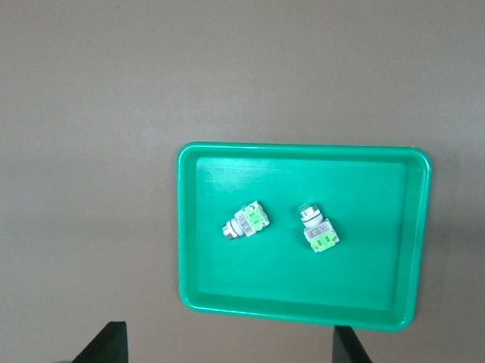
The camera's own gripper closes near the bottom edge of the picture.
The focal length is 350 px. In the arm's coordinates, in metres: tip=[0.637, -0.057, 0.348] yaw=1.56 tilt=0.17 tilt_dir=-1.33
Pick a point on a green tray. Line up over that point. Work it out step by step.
Green tray: at (196, 228)
Going straight down, the gripper lands at: (285, 225)
Error right in the picture ≈ -0.133 m
Error up in the picture ≈ -0.006 m
Picture right, in the arm's axes = (cos(yaw), sin(yaw)) = (cos(1.56), sin(1.56)) = (0.011, 1.000)
Picture up, in the arm's axes = (-sin(yaw), cos(yaw)) = (-1.000, 0.011)
Move = error right * picture right + error up * picture up = -0.133 * (0.011, 1.000) + (-0.006) * (-1.000, 0.011) = (0.005, -0.133) m
New position = tip + move = (0.637, -0.057) + (0.005, -0.133) = (0.642, -0.190) m
Distance to move = sqrt(0.005^2 + (-0.133)^2) = 0.133 m
Already lined up (within 0.02 m)? 0.133 >= 0.02, so no
